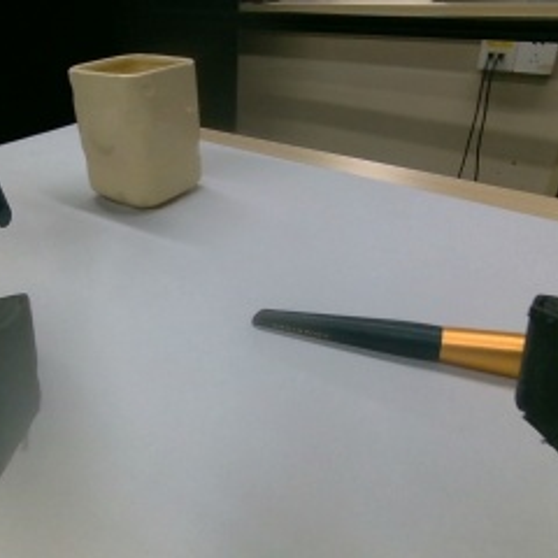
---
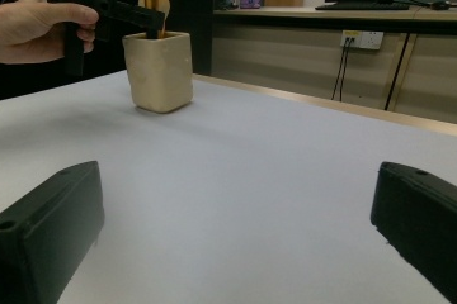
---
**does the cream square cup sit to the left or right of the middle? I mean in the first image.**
left

